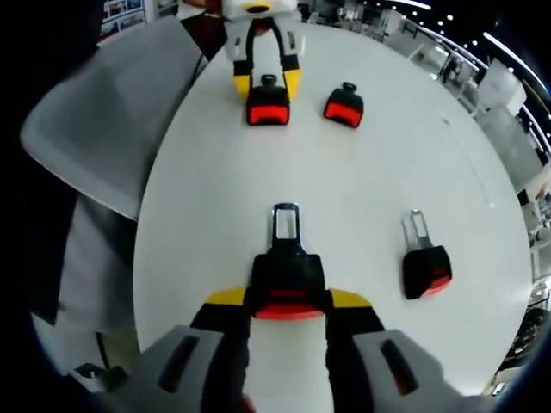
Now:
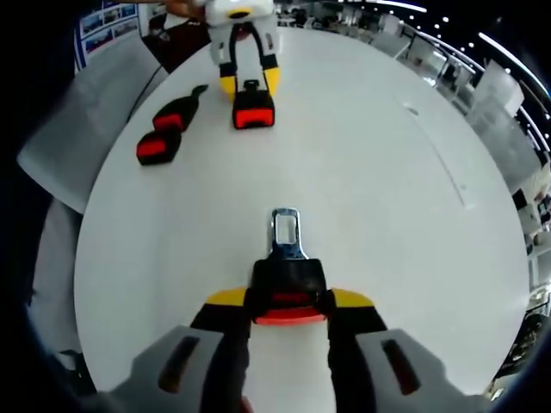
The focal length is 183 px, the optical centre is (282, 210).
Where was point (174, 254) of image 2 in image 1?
[329, 258]
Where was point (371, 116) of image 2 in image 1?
[425, 128]
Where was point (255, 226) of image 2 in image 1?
[392, 224]
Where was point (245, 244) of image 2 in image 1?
[389, 240]
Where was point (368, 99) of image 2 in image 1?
[416, 110]
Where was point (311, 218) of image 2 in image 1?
[420, 216]
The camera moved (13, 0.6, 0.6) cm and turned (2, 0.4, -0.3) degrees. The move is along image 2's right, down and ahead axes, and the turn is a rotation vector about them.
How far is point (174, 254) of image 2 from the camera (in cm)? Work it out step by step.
Same point in image 1: (329, 258)
Lens distortion: too large to triangulate
Depth by eye ~ 13.4 cm
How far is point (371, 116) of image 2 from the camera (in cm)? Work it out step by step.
Same point in image 1: (425, 128)
Lens distortion: too large to triangulate
Depth by eye ~ 25.0 cm
